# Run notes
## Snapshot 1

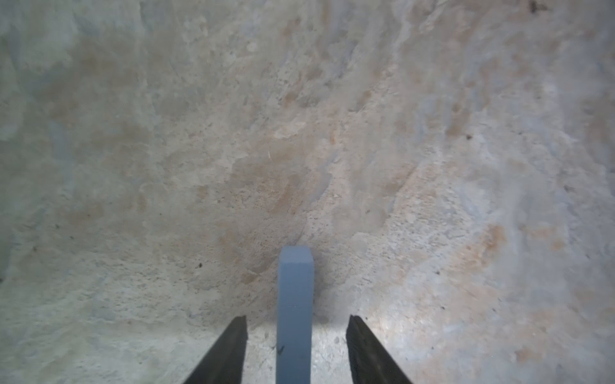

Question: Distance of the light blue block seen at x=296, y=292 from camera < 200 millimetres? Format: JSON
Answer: {"result": true}

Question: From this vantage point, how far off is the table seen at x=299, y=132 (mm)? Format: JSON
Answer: {"result_mm": 114}

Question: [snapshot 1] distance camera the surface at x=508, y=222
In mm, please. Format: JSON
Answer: {"result_mm": 116}

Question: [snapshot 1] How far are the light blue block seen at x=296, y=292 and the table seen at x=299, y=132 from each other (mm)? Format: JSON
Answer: {"result_mm": 74}

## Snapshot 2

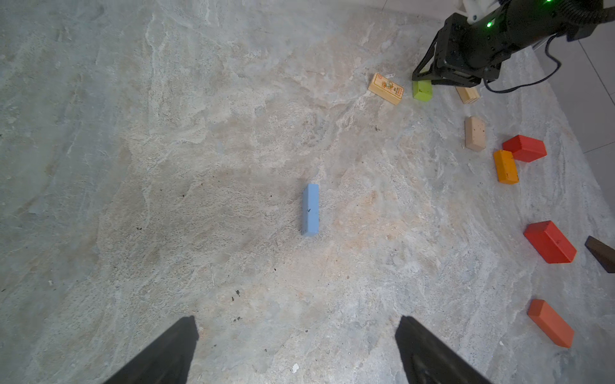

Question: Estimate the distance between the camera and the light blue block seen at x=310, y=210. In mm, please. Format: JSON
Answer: {"result_mm": 272}

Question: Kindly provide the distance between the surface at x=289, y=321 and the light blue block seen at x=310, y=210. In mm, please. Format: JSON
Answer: {"result_mm": 127}

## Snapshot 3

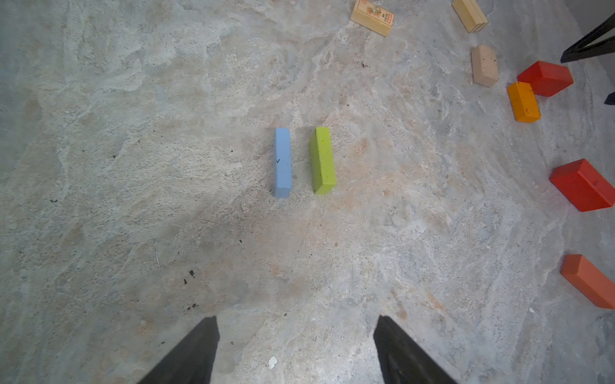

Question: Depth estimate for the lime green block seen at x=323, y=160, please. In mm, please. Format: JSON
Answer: {"result_mm": 217}

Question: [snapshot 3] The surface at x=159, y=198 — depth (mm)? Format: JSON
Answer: {"result_mm": 207}

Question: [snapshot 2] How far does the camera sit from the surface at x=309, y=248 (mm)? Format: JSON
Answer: {"result_mm": 288}

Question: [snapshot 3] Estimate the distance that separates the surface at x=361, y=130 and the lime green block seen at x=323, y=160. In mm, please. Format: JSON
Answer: {"result_mm": 89}

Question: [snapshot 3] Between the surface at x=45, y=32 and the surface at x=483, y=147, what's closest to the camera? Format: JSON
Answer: {"result": "surface at x=45, y=32"}

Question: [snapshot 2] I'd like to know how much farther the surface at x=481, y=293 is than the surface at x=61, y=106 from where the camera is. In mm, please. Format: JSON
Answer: {"result_mm": 57}

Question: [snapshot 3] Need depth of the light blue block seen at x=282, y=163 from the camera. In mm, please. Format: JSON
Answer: {"result_mm": 209}

